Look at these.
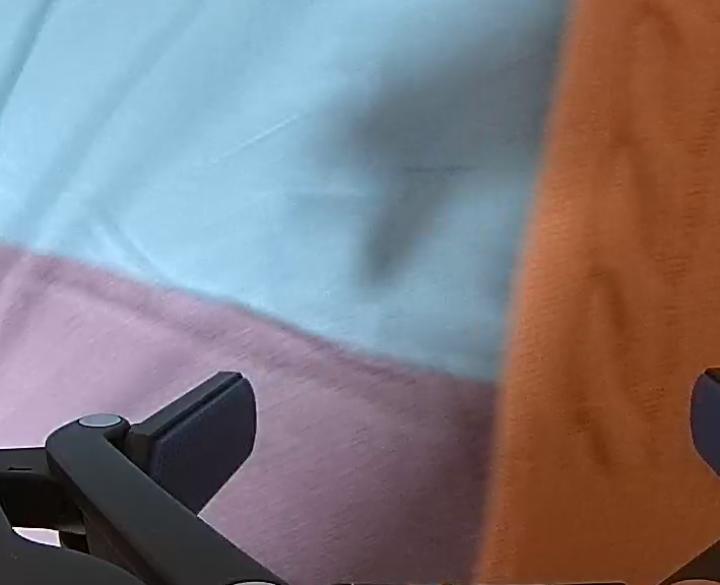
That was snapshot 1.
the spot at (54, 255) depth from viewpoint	0.25 metres
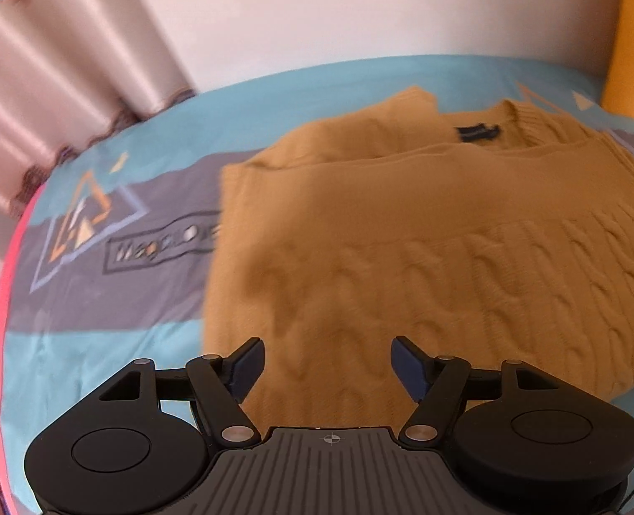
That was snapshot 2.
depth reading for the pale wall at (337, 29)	0.30 metres
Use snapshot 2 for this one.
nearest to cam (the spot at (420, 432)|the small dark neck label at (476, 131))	The spot at (420, 432)
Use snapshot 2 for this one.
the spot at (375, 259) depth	0.22 metres
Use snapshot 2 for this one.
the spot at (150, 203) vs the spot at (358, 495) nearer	The spot at (358, 495)
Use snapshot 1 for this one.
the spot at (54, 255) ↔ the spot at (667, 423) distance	0.20 metres
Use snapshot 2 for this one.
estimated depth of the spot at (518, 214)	0.21 metres
